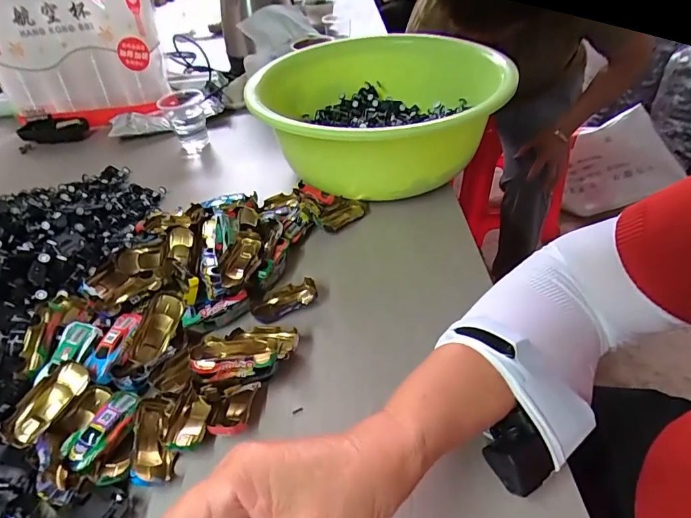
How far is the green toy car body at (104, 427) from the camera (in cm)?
31.7
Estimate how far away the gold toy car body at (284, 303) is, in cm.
41.1
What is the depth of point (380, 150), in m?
0.507
